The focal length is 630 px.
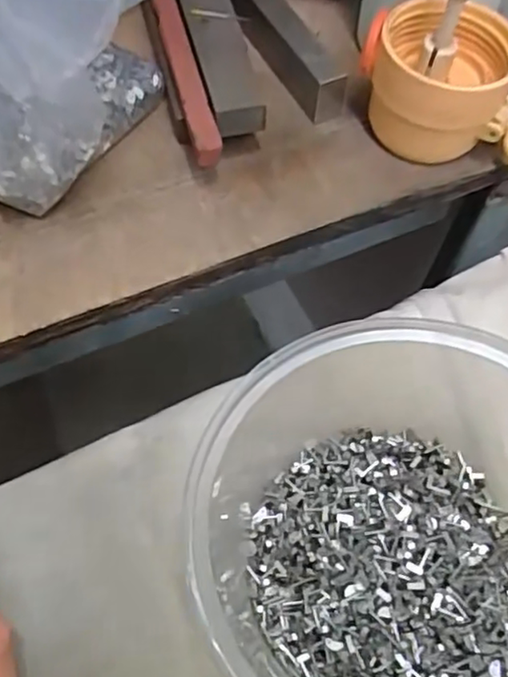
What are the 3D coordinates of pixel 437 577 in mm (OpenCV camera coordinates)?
(64, 83, 214)

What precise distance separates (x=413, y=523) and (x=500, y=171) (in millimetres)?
192

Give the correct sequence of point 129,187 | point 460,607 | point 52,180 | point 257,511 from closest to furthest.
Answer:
1. point 460,607
2. point 257,511
3. point 52,180
4. point 129,187

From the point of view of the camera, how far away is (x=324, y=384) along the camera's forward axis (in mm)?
245

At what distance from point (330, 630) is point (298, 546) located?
0.101 feet

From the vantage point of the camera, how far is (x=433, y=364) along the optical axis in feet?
0.79

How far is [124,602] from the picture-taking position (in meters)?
0.23

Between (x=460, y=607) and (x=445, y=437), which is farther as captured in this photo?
(x=445, y=437)

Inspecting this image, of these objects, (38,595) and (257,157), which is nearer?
(38,595)

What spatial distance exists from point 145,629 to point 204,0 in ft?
0.97

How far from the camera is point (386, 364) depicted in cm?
24.2

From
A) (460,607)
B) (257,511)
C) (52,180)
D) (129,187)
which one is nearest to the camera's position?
(460,607)

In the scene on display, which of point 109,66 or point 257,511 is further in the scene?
point 109,66

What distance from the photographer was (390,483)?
9.20 inches

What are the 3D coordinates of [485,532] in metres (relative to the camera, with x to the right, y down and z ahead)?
(0.087, 0.072, 0.230)

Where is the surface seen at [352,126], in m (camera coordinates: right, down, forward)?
(0.051, -0.109, 0.328)

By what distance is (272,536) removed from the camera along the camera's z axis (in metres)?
0.24

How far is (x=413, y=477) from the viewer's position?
0.24 metres

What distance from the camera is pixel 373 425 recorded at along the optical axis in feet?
0.82

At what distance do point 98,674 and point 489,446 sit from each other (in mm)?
169

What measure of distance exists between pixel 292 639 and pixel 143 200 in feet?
0.67

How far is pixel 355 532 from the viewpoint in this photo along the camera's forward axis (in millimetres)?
224
